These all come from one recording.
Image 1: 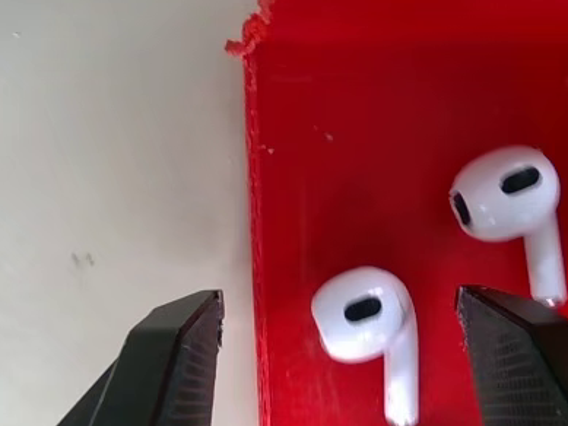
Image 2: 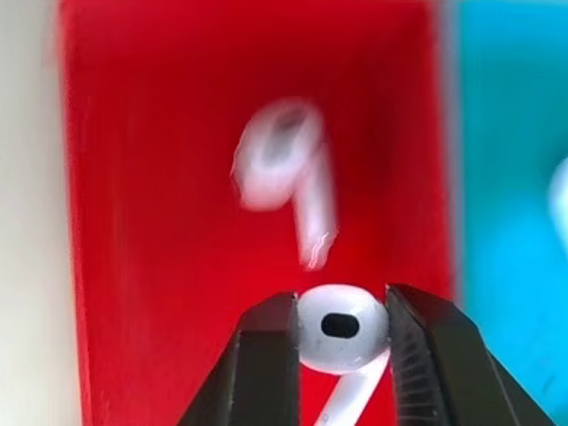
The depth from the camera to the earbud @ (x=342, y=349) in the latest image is 96 mm.
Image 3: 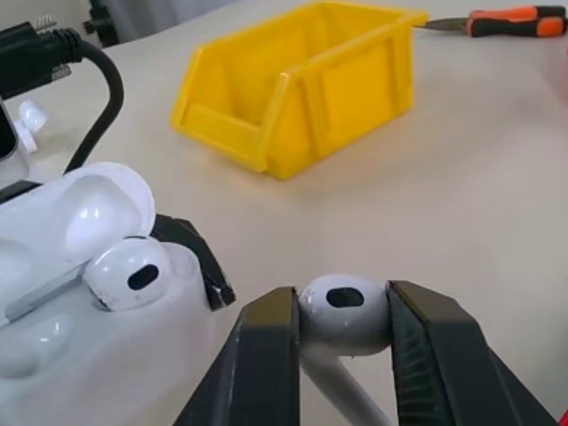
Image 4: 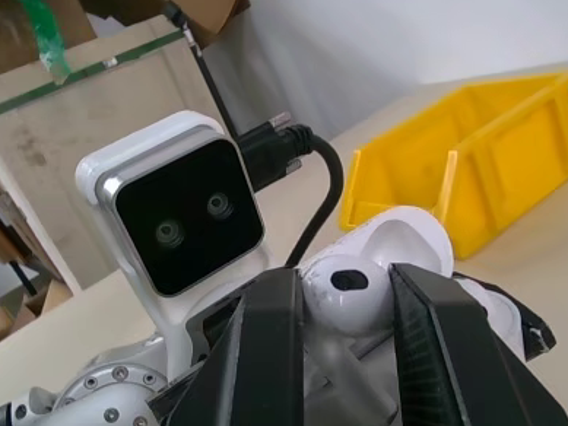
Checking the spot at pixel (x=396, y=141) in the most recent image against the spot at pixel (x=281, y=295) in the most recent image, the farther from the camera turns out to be the spot at pixel (x=396, y=141) in the most recent image.
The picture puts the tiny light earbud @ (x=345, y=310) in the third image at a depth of 98 mm.
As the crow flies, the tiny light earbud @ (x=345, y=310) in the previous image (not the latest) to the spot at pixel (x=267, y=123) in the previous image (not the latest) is 302 mm.
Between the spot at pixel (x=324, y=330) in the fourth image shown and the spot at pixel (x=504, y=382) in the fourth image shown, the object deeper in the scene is the spot at pixel (x=324, y=330) in the fourth image shown.
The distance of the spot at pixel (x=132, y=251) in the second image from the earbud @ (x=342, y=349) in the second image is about 61 mm.
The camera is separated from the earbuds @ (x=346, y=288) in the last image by 98 mm.
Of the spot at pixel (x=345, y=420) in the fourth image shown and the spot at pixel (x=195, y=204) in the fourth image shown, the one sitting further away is the spot at pixel (x=195, y=204) in the fourth image shown.
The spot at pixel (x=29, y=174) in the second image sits 140 mm from the camera.
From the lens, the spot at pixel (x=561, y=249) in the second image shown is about 159 mm away.
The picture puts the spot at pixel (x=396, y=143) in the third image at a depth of 442 mm.
